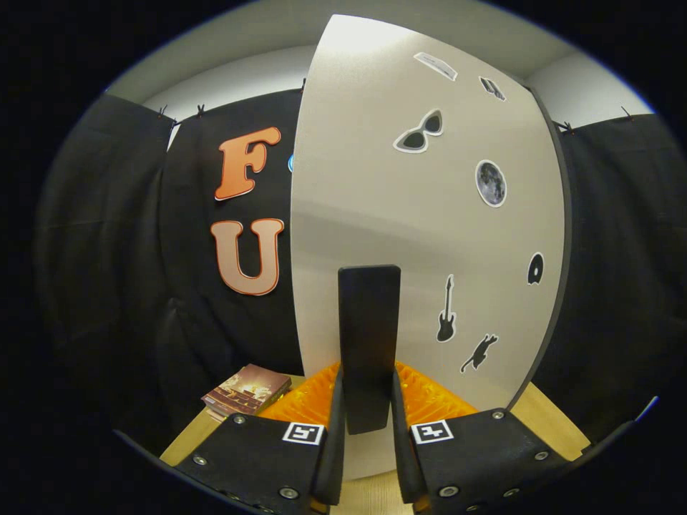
Does pixel column 254, row 269 appear deeper in the image than pixel column 308, row 434?
A) No B) Yes
Answer:
B) Yes
Does pixel column 307, row 430 appear deeper in the image than pixel column 187, row 189?
A) No B) Yes
Answer:
A) No
Does pixel column 218, row 160 appear deeper in the image than pixel column 330, row 410?
A) Yes B) No
Answer:
A) Yes
What is the distance between the camera and pixel column 224, row 199?
A) 75.8 cm B) 261.8 cm C) 140.9 cm
Answer:
A) 75.8 cm
Q: distance between pixel column 330, row 410 and pixel column 218, row 160?
A) 98.8 cm B) 47.0 cm
Answer:
A) 98.8 cm
